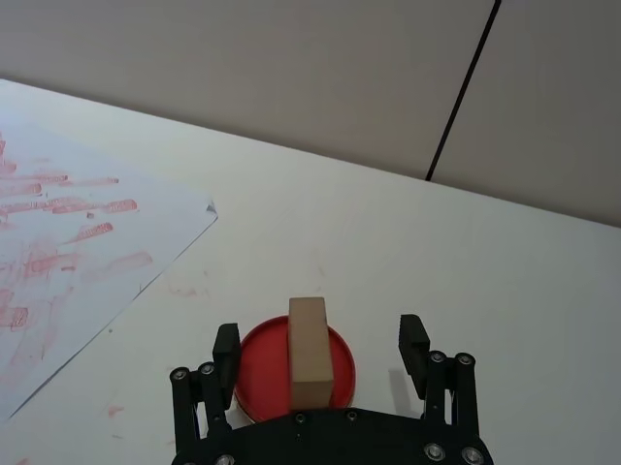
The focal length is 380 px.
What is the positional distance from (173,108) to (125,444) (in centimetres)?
30.9

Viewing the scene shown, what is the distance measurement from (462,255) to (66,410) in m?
0.260

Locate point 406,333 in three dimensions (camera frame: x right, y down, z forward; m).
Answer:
(0.042, 0.044, 0.167)

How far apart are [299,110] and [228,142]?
2.87 inches

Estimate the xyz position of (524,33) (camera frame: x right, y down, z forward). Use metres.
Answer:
(0.143, -0.134, 0.253)

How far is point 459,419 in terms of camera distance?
130 millimetres

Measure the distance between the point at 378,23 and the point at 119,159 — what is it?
0.235 meters

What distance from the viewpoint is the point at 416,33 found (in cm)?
27.2

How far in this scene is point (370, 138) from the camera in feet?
1.109

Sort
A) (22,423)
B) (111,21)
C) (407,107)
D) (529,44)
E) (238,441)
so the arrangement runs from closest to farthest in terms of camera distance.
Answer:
(238,441) → (22,423) → (529,44) → (407,107) → (111,21)

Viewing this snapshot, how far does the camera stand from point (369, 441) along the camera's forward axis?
10.5 cm

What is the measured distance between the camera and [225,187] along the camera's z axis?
31.2 cm

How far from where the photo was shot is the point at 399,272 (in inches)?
10.42

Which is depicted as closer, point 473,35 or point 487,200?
point 473,35

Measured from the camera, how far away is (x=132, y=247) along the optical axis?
0.262 metres

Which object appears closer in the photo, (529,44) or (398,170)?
(529,44)

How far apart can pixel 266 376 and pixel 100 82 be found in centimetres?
35.4

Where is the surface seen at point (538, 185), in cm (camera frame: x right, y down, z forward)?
(19.2, -4.0, 31.9)

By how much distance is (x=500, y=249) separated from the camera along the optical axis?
0.936ft

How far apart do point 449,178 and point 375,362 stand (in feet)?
0.627

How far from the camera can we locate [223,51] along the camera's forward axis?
0.328 metres

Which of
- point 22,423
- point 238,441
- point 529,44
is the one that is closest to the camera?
point 238,441

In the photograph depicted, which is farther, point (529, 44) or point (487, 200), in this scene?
point (487, 200)
